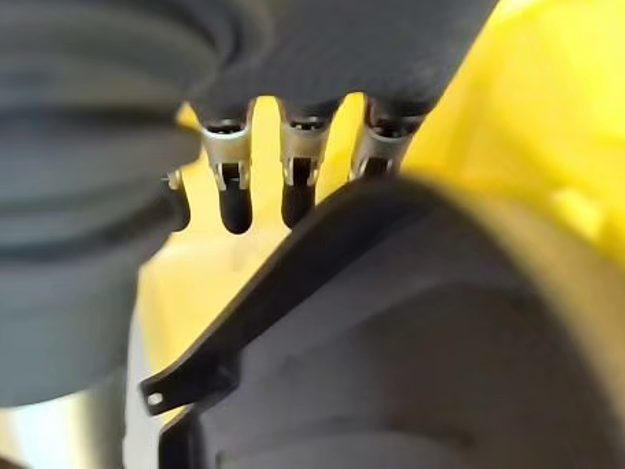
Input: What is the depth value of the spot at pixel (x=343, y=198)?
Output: 139 mm.
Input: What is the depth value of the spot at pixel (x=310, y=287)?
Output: 184 mm.
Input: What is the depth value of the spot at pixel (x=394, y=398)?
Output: 167 mm.
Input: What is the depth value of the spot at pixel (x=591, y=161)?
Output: 141 mm.
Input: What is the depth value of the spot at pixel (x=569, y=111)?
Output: 147 mm.
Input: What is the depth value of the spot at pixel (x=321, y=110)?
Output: 118 mm.
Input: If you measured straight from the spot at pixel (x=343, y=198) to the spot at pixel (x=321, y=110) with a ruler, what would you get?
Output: 30 mm.
